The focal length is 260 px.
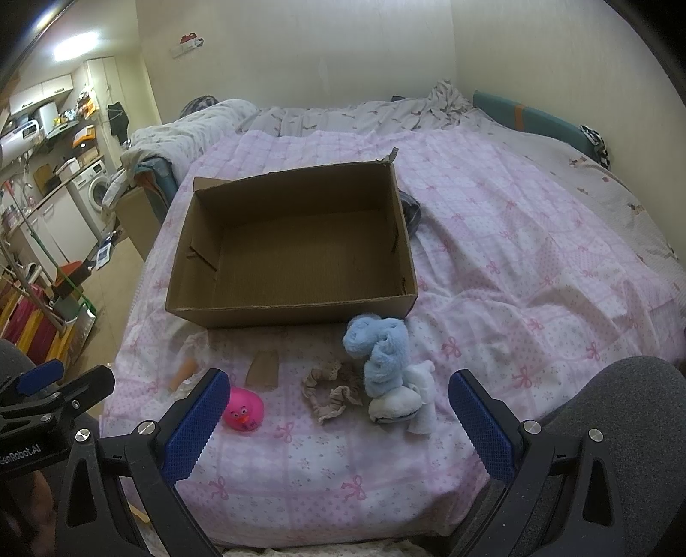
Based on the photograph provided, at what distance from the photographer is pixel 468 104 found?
1.125 meters

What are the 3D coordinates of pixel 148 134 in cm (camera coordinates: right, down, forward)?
(-69.0, -58.3, 62.1)

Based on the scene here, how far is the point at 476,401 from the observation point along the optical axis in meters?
0.081

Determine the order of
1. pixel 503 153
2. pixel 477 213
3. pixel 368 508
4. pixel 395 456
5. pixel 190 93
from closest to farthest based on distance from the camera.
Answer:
pixel 368 508 → pixel 395 456 → pixel 477 213 → pixel 503 153 → pixel 190 93

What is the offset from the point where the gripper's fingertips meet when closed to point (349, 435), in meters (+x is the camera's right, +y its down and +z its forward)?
(0.007, 0.095, 0.096)

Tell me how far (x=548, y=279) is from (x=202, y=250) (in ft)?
1.650

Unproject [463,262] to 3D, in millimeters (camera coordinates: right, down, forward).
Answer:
(184, -52, 365)

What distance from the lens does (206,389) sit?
8.7 centimetres

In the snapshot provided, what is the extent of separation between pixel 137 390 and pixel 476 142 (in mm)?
1125

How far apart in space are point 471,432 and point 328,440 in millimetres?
178

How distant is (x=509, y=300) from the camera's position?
1.016 ft

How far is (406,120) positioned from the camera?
42.51 inches

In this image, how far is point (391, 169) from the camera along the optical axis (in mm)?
297

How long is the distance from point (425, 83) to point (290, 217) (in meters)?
1.690

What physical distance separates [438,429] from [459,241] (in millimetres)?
290

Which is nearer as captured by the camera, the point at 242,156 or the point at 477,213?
the point at 477,213

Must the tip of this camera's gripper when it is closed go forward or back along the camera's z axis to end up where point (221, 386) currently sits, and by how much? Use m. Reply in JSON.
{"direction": "back", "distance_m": 0.030}

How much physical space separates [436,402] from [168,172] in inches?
30.29

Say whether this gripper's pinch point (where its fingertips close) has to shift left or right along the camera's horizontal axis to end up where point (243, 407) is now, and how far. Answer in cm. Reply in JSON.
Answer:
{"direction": "left", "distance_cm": 9.5}

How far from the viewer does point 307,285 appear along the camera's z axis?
1.182 ft

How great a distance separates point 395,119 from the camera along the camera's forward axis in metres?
1.090

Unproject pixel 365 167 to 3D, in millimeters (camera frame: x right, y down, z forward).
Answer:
(32, -164, 306)

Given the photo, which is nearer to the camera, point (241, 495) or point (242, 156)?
point (241, 495)

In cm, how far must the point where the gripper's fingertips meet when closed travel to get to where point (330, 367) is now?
13.3

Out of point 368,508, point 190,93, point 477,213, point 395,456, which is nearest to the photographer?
point 368,508

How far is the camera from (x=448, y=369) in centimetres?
25.7

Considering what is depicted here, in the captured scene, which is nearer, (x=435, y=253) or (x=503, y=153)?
(x=435, y=253)
